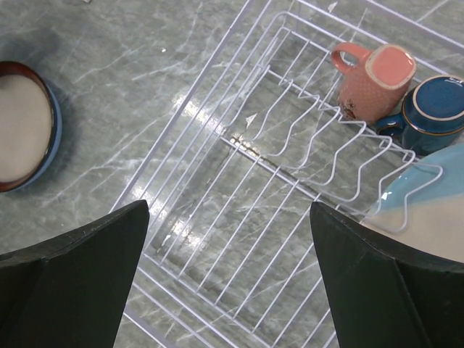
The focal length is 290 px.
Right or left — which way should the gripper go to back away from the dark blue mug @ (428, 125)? left
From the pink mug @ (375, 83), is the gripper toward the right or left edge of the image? left
